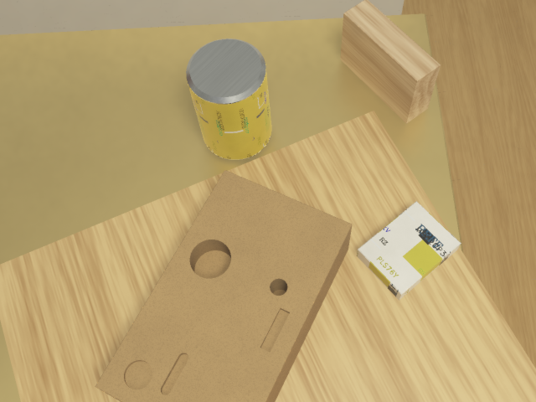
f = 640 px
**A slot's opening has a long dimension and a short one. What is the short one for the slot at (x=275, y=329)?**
Approximately 0.9 cm.

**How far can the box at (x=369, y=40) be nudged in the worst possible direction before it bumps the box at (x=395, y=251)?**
Approximately 10.0 cm.

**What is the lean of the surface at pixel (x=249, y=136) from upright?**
Approximately 0 deg.

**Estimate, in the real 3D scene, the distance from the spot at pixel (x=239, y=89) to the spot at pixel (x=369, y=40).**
Approximately 15.5 cm.

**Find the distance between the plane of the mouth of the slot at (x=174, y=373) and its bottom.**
Approximately 0.5 cm.

